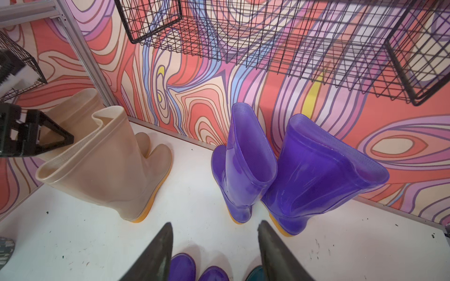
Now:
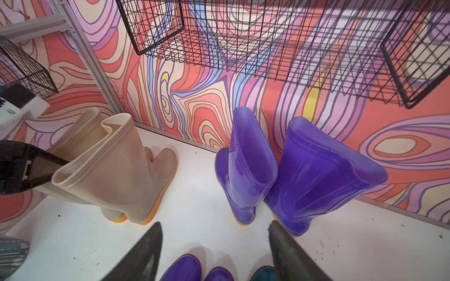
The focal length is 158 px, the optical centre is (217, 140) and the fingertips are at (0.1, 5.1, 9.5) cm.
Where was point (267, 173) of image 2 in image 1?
[265, 171]
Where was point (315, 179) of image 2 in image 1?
[313, 178]
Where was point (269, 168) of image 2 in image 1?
[268, 166]
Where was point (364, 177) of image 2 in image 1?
[365, 176]
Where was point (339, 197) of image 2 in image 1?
[339, 196]
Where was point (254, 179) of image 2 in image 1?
[253, 177]
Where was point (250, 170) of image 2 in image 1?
[249, 168]
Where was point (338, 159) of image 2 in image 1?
[338, 158]
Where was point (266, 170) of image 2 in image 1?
[265, 168]
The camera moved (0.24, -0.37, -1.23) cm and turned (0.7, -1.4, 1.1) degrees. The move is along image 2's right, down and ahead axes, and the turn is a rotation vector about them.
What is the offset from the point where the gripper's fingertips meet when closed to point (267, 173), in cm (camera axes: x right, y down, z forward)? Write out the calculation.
Same point in image 1: (265, 171)
Lens distortion: small
With the camera's turn undone = (265, 171) rotated by (-0.7, 1.4, -1.1) degrees = (270, 172)
Shift in x = 270 − 267 = 3 px, too small to triangulate
Depth by eye ≈ 23.5 cm
Right of the camera ≈ 7.5 cm
Down from the camera ≈ 4.6 cm
Offset = (right, down, depth) − fingertips = (7.5, 4.6, 23.5) − (0.1, 5.1, 9.5) = (7.4, -0.5, 14.0) cm
Between the fingers? no
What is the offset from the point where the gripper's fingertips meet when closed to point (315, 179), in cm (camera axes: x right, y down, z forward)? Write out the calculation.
Same point in image 1: (313, 178)
Lens distortion: small
With the camera's turn undone = (313, 178) rotated by (-0.7, 1.4, -1.1) degrees = (319, 179)
Shift in x = 319 − 315 = 4 px, too small to triangulate
Depth by eye ≈ 28.2 cm
Right of the camera ≈ 17.6 cm
Down from the camera ≈ 6.5 cm
Offset = (right, down, depth) − fingertips = (17.6, 6.5, 28.2) − (0.1, 5.1, 9.5) = (17.5, 1.4, 18.7) cm
Between the fingers? no
